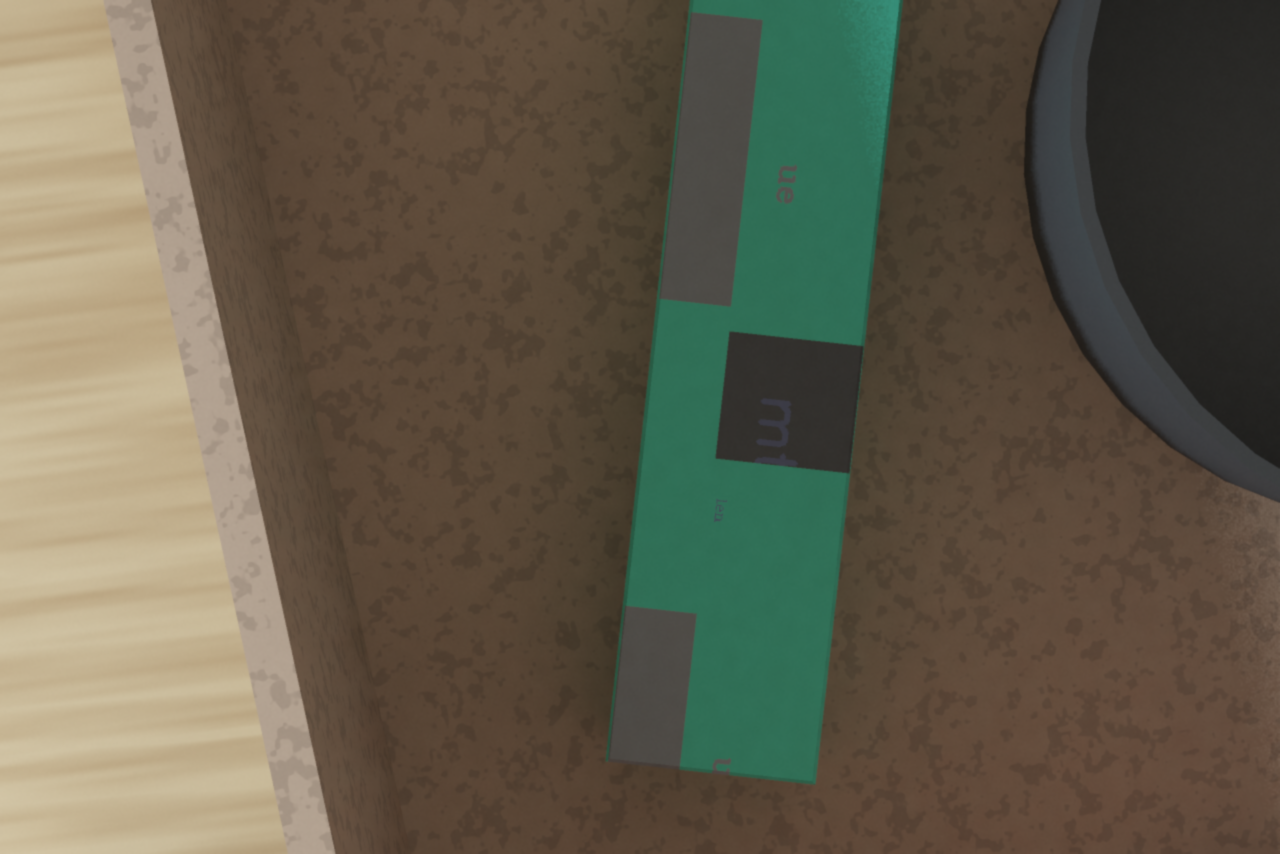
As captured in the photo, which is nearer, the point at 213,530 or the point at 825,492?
the point at 825,492

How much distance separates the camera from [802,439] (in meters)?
0.628

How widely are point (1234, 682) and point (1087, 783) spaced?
4.0 centimetres

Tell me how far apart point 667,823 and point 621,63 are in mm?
172

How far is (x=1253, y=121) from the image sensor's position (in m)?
0.660

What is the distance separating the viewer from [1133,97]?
0.660 meters

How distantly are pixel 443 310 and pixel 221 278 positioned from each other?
109 mm

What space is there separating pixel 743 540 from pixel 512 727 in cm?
7.7

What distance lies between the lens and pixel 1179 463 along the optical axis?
665mm

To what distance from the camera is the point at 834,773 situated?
0.666 metres

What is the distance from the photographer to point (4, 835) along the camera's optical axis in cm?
67.1

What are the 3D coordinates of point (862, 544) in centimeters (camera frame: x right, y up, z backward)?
(5.0, -2.6, -66.5)

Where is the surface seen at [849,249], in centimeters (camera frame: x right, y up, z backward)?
(4.5, 3.8, -62.8)

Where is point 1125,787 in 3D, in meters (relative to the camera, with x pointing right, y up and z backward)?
(0.109, -0.081, -0.665)

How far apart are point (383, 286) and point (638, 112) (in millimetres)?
70

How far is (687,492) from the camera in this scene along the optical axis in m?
0.629

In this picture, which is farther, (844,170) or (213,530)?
(213,530)

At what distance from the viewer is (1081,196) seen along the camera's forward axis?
0.569 meters

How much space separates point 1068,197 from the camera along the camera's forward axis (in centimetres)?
58.6

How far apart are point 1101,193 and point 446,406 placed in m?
0.155
